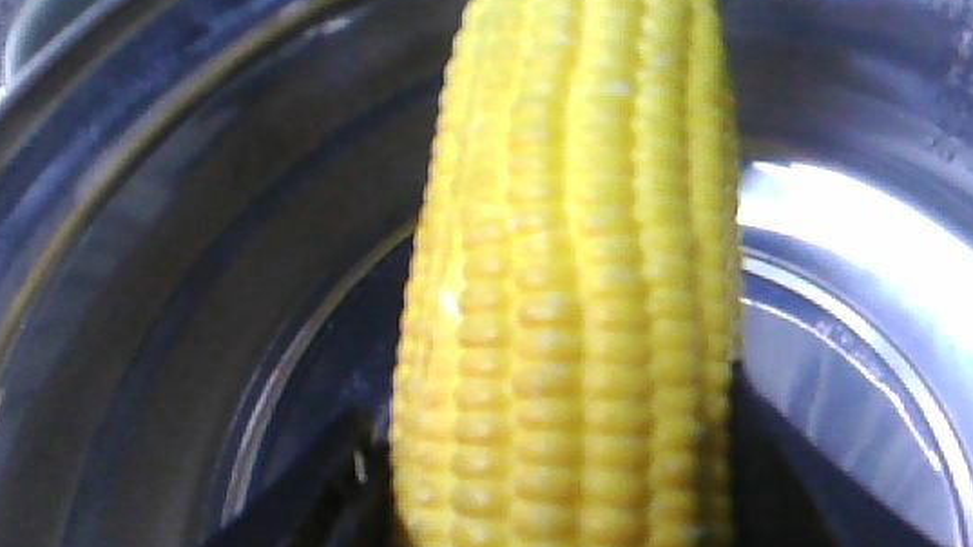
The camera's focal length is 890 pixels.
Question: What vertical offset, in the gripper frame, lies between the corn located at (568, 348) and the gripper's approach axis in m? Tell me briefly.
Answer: 0.023 m up relative to the gripper axis.

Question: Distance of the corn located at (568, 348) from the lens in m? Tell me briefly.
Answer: I'd say 0.100 m.

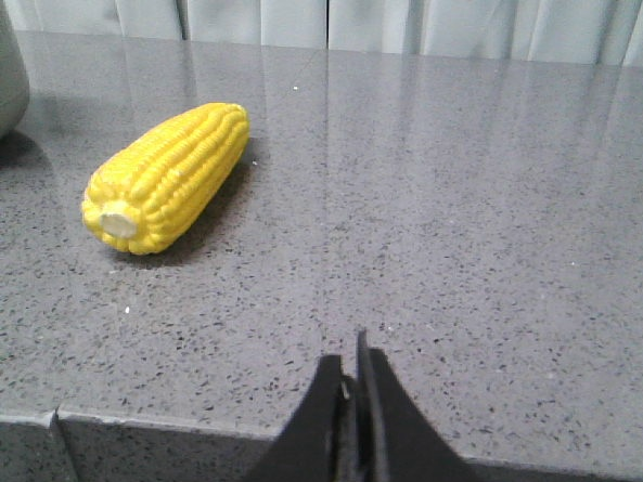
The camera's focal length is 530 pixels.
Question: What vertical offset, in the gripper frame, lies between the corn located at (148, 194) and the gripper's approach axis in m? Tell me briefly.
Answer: 0.006 m up relative to the gripper axis.

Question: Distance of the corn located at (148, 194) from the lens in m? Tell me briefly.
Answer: I'd say 0.252 m.

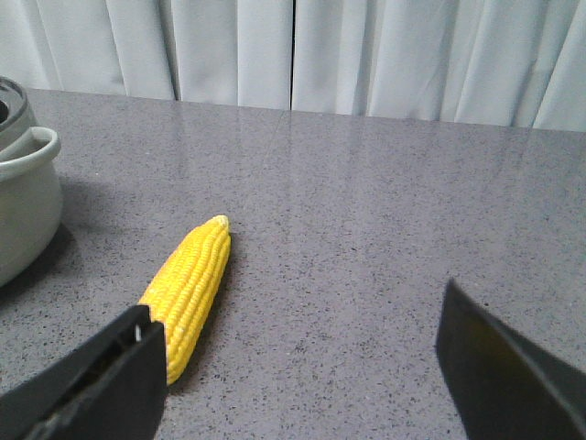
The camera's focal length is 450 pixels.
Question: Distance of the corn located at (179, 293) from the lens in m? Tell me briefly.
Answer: I'd say 0.328 m.

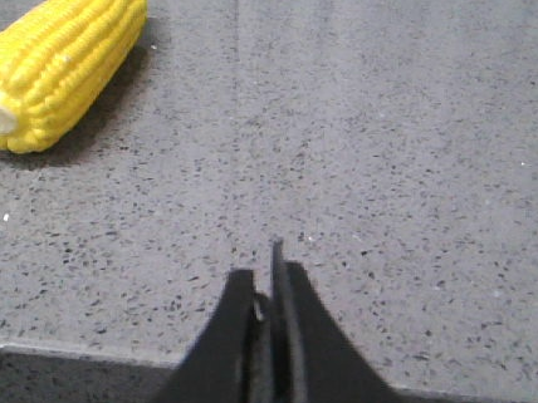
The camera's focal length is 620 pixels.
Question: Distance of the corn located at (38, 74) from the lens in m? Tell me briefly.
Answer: I'd say 0.255 m.

